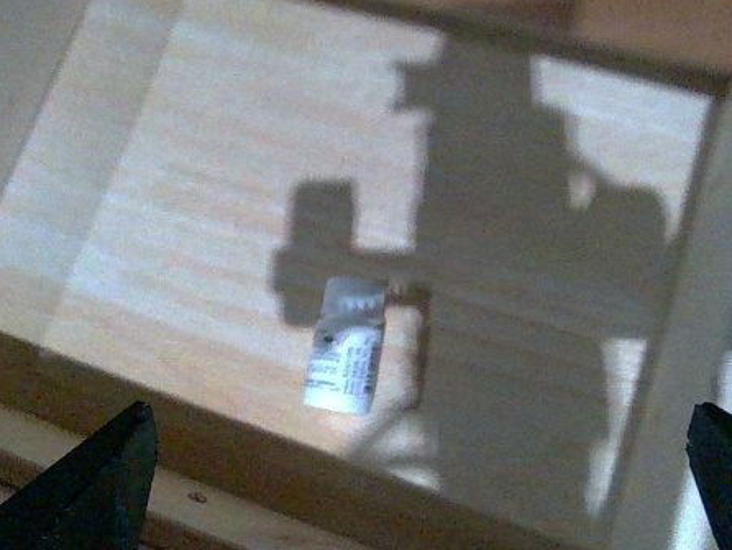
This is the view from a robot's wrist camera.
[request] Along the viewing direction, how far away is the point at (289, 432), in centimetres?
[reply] about 32.2 centimetres
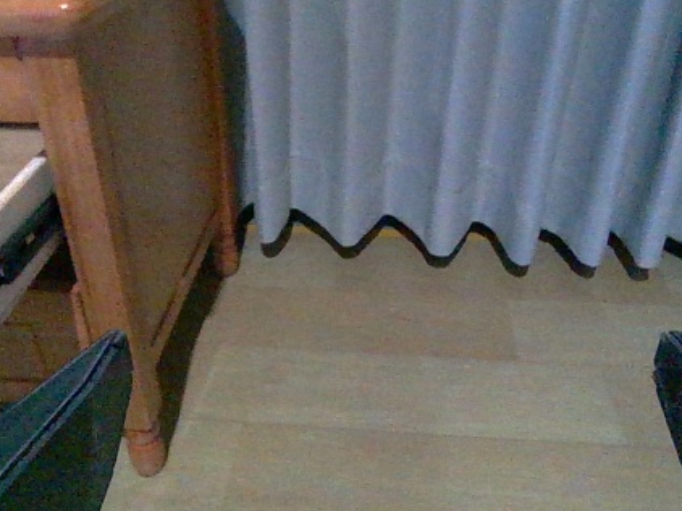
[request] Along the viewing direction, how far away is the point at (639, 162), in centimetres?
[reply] about 92.5 centimetres
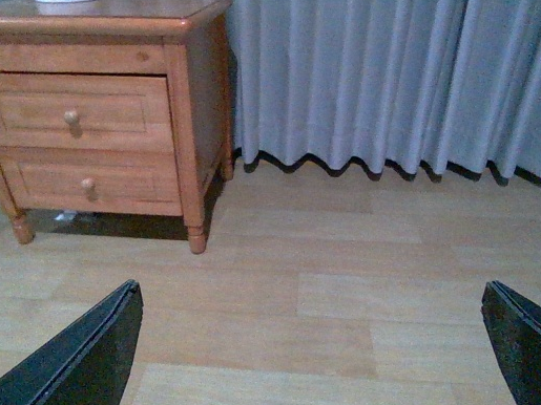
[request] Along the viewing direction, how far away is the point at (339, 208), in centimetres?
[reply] about 115.1 centimetres
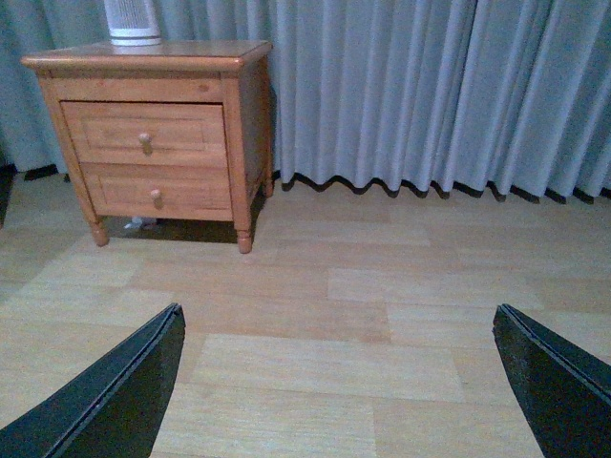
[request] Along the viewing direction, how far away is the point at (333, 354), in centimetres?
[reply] about 77.5 centimetres
